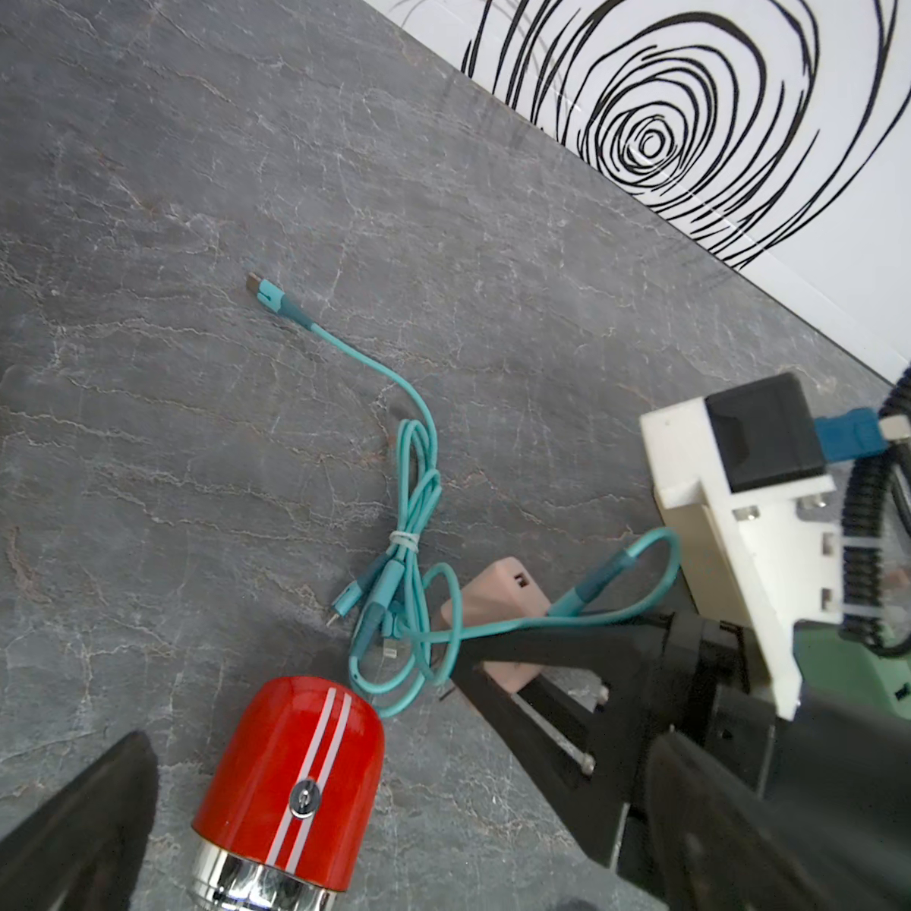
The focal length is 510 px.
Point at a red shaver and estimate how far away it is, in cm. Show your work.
Location: (285, 808)
Edge pixels: (213, 778), (365, 825)
Size in pixels = √((365 − 213)² + (825 − 778)²) = 159 px
Real size ≈ 5.5 cm
Distance = focal length × real size / size in pixels = 510 × 5.5 / 159 = 17.6 cm
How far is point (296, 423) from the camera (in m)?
0.243
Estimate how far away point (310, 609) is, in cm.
22.0
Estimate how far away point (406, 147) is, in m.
0.331
